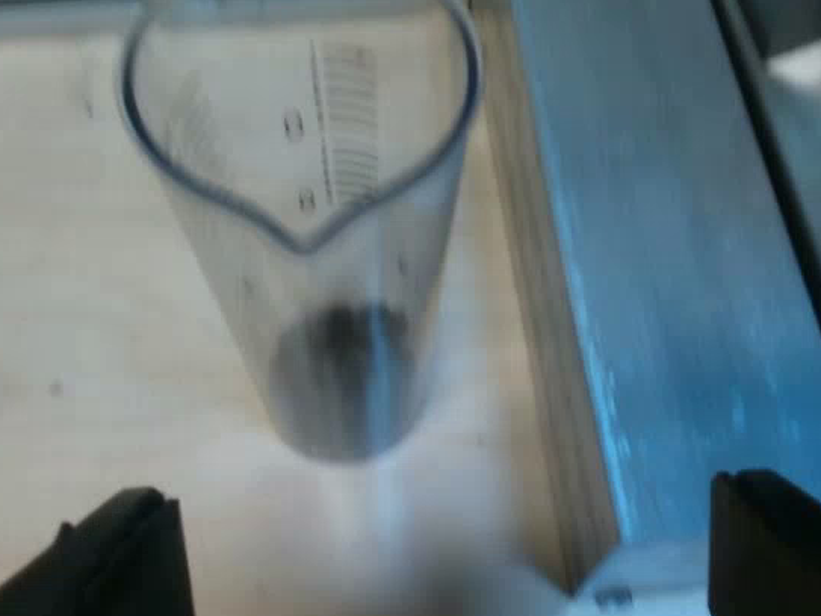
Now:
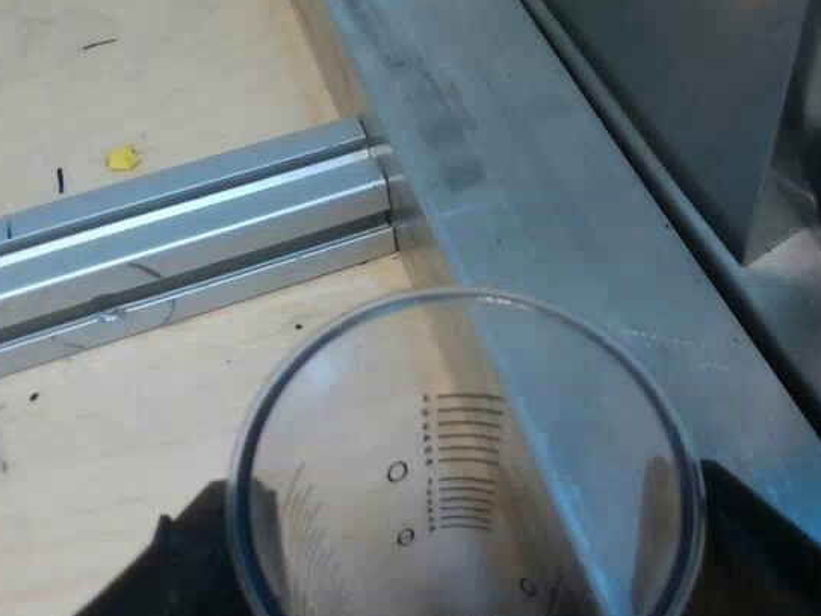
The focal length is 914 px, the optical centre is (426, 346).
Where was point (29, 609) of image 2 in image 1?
[93, 222]
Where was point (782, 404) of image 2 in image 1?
[758, 176]
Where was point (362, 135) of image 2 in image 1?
out of view
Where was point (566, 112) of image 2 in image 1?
out of view
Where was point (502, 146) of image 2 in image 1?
out of view
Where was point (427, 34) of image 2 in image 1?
out of view
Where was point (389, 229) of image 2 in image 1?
out of view
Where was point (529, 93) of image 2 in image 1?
out of view
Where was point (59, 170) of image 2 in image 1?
out of view
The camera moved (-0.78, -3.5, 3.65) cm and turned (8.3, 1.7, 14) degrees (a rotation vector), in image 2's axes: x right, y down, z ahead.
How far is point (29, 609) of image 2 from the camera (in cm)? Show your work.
Same point in image 1: (93, 222)
Lens distortion: small
With the camera's turn undone = (93, 222) rotated by (-8.3, -1.7, -14) degrees = (59, 441)
Shift in y = 441 − 609 = -168 px
Pixels from centre = 441 − 346 = 95 px
Depth = (focal length × move down − pixels from centre × move ahead) / shift = (914 × (-3.5) − 95 × 3.65) / (-168) = (-3199 − 346.75) / (-168) = -3545.75 / (-168) = 21.1 cm
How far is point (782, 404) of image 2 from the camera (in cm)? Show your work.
Same point in image 1: (758, 176)
Lens distortion: small
With the camera's turn undone = (758, 176) rotated by (-8.3, -1.7, -14) degrees = (688, 241)
Shift in y = 241 − 404 = -163 px
Pixels from centre = 241 − 346 = -105 px
Depth = (focal length × move down − pixels from centre × move ahead) / shift = (914 × (-3.5) − (-105) × 3.65) / (-163) = (-3199 − (-383.25)) / (-163) = -2815.75 / (-163) = 17.3 cm
